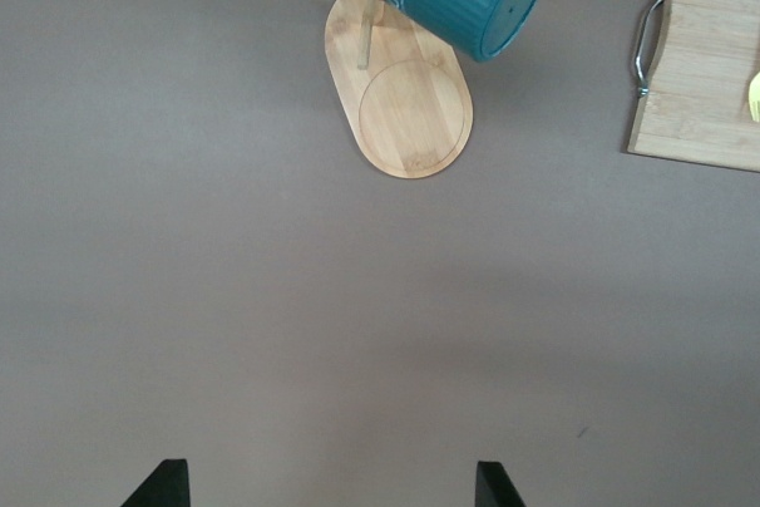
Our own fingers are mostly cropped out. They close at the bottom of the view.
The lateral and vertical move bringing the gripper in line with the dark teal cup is 8.5 centimeters to the right and 23.1 centimeters up.
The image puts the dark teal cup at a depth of 31.5 centimeters.
